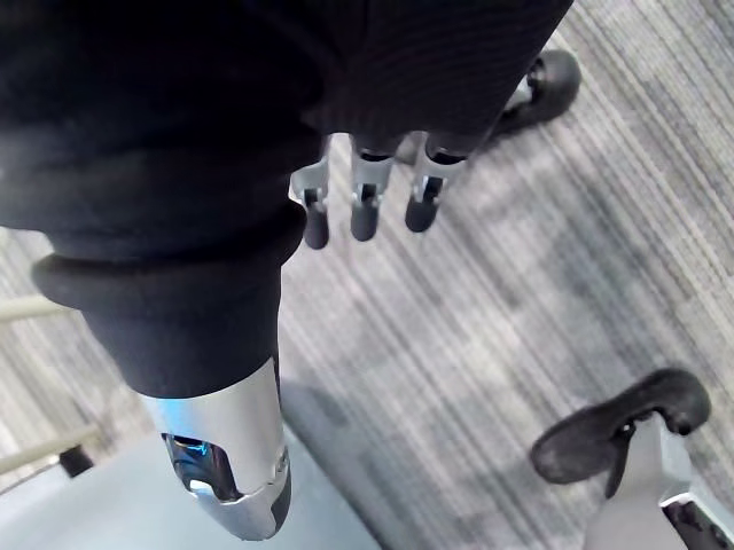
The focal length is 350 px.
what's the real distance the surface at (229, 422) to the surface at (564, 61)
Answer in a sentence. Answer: They're about 50 cm apart.
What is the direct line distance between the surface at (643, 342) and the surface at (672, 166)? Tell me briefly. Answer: Around 20 cm.
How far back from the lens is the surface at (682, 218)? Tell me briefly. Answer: 38 cm.
